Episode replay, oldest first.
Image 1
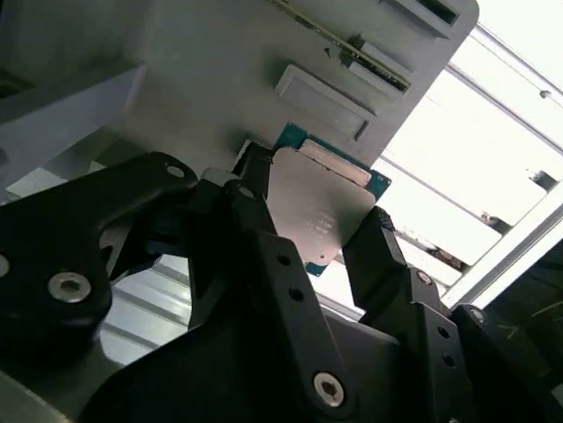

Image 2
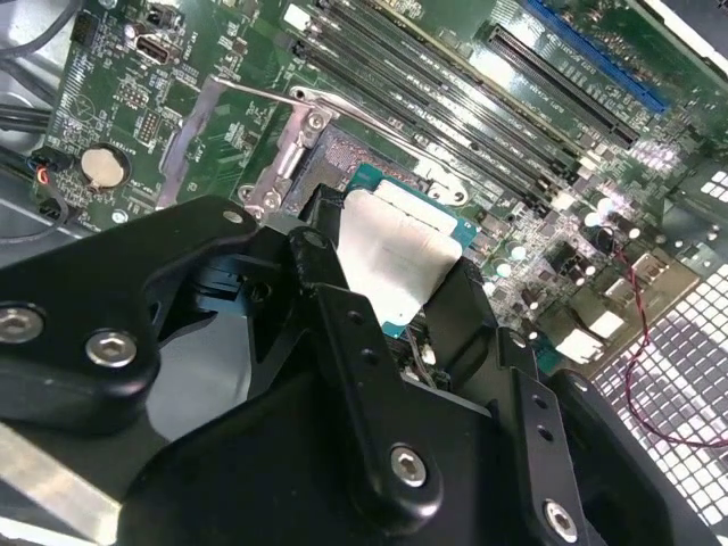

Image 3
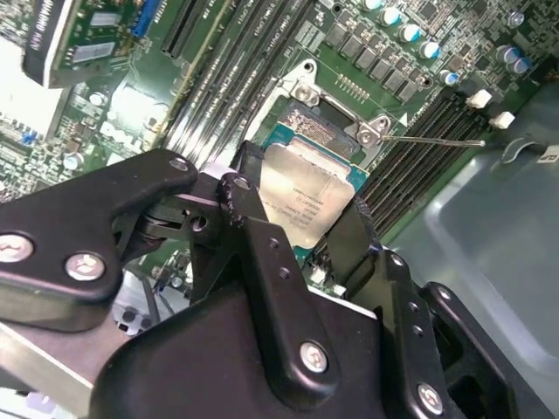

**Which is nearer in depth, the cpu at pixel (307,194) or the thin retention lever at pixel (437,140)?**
the cpu

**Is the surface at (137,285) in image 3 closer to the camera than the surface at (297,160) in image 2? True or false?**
false

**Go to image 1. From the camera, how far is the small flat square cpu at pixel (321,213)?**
roughly 0.153 meters

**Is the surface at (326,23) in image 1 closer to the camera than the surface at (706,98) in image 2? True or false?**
false

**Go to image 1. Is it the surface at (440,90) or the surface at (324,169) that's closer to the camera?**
the surface at (324,169)

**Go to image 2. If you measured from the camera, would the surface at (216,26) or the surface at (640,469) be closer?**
the surface at (640,469)

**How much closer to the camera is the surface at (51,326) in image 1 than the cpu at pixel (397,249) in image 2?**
0.093 meters

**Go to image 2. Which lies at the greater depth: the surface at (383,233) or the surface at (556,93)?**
the surface at (556,93)

